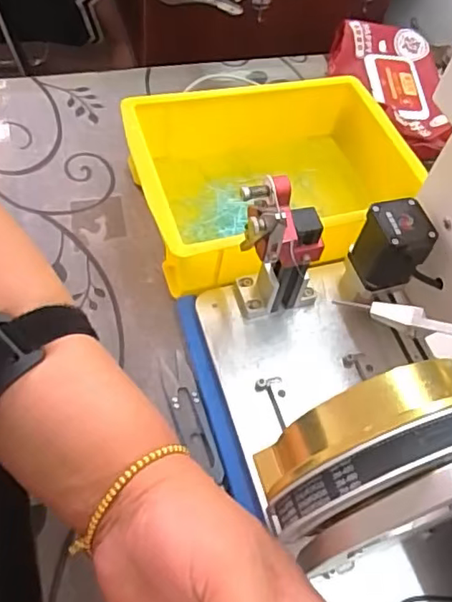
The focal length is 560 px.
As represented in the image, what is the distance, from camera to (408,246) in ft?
1.245

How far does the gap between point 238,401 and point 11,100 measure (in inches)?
15.55

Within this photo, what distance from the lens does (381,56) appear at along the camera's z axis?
60.0cm

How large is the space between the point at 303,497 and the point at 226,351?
204 millimetres

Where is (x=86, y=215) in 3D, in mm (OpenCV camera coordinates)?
(-123, -79, 500)

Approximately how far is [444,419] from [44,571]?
27.0 centimetres

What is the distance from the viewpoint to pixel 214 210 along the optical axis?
49.8cm

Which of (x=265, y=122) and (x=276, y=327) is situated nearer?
(x=276, y=327)

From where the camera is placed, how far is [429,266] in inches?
16.10

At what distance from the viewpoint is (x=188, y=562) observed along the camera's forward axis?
0.713 ft

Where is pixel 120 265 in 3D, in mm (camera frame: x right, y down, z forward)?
(-87, -33, 477)

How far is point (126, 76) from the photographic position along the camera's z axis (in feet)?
2.005

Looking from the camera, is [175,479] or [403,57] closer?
[175,479]

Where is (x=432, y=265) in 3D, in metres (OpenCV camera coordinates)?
(0.156, -0.029, 0.408)

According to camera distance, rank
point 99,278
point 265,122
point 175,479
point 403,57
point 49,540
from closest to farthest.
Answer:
point 175,479, point 49,540, point 99,278, point 265,122, point 403,57

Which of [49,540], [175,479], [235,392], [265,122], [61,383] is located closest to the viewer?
[175,479]

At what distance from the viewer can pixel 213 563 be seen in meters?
0.214

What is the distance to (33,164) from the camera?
1.733 ft

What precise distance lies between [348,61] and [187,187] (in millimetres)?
258

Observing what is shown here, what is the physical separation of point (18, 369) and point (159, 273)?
0.205 m

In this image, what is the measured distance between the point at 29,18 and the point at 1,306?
0.937m

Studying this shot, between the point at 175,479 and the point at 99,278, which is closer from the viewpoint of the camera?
the point at 175,479

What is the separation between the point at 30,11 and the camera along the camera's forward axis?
3.272 ft
